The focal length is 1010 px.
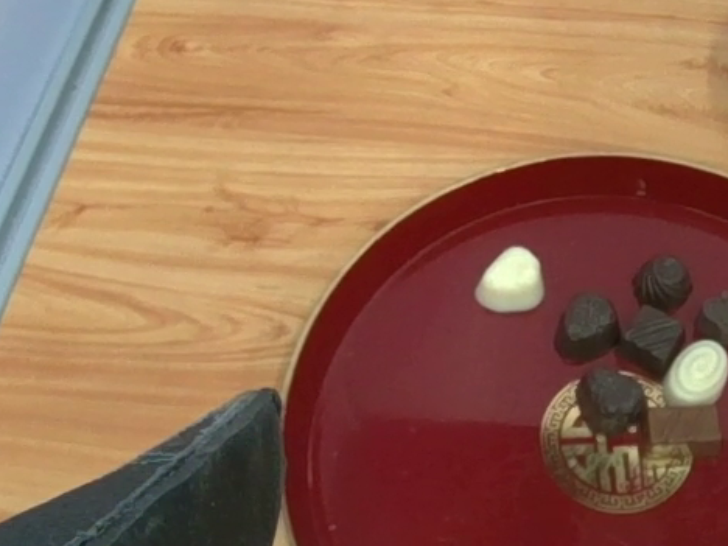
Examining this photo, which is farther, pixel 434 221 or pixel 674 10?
pixel 674 10

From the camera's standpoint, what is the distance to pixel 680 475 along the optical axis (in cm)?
43.9

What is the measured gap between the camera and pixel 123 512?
10.2cm

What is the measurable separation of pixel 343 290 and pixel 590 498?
0.153 metres

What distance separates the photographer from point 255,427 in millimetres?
136

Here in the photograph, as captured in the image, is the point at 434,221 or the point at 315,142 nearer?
the point at 434,221

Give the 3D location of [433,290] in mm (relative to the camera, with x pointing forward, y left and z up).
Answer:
(508, -36, -9)

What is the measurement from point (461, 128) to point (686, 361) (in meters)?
0.193

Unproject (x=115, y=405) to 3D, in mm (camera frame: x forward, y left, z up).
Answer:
(500, 114, -63)

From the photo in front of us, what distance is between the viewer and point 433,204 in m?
0.511

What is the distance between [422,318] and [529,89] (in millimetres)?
165

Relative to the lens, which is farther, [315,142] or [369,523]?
[315,142]

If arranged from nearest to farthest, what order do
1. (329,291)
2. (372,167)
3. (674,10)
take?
(329,291) < (372,167) < (674,10)

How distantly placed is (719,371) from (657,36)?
23.7 centimetres

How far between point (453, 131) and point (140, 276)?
0.184 m

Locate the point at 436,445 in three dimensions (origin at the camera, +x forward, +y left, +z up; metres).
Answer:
(0.464, -0.034, -0.080)

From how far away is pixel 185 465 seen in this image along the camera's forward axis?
0.379 ft

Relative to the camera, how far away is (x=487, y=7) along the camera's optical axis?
62.0 centimetres

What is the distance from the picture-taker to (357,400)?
0.482m

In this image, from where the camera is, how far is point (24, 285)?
54.5cm

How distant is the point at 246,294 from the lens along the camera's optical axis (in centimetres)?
52.6

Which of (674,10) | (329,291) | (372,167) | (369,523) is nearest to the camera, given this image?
(369,523)

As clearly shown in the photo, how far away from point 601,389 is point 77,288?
27.0 centimetres
